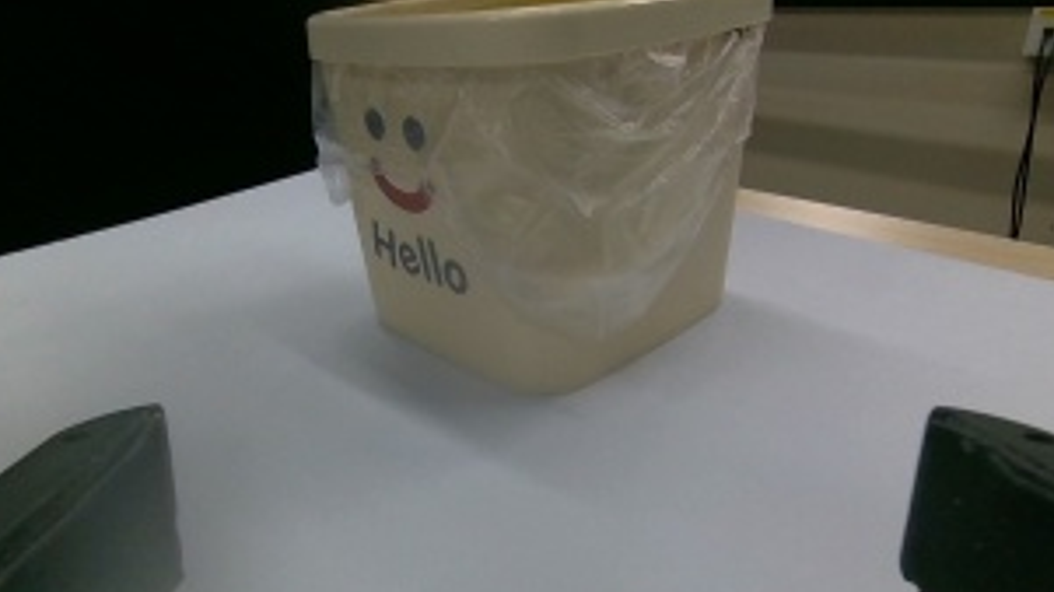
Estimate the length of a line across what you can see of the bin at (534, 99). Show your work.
Physical size ≈ 18.8 cm
Opposite edges: (329, 187), (735, 180)
Size in pixels = sqrt((735 - 329)^2 + (187 - 180)^2) = 406 px
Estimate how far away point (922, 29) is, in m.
1.295
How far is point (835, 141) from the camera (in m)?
1.483
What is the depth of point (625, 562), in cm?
23.4
